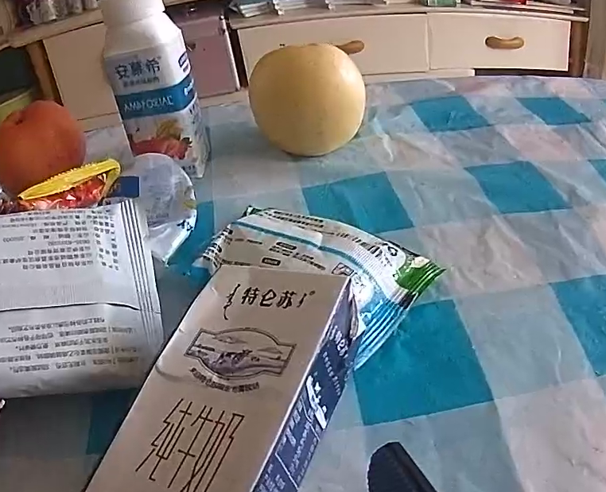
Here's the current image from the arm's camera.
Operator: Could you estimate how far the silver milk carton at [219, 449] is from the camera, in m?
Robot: 0.130 meters or so.
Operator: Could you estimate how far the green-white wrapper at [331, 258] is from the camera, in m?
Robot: 0.209 meters or so.
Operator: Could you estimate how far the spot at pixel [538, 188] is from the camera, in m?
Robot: 0.293 meters or so.
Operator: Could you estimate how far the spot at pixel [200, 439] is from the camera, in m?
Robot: 0.134 meters or so.
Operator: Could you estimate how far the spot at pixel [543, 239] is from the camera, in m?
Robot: 0.255 meters or so.
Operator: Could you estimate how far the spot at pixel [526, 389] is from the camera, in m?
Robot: 0.183 meters or so.
